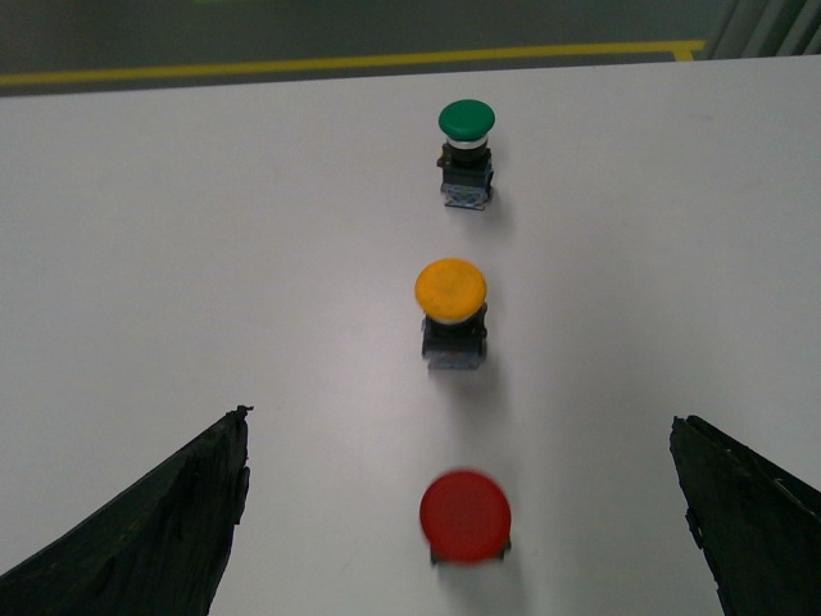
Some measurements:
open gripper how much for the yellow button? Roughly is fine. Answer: 4 cm.
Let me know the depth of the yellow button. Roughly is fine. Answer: 27 cm.
